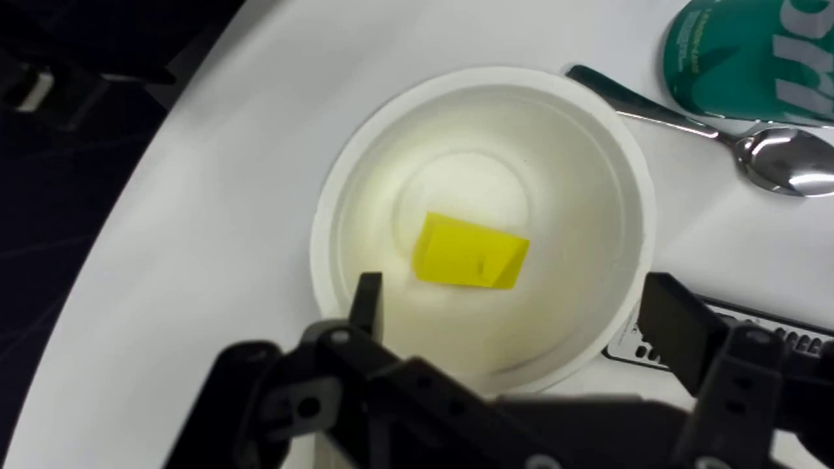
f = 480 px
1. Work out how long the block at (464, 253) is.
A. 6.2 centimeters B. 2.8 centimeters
A
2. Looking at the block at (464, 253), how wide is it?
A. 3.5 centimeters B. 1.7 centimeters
A
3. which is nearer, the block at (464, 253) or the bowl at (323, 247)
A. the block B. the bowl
B
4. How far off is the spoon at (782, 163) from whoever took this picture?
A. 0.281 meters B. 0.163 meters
A
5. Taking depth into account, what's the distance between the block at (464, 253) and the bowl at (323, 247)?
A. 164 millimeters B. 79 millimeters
B
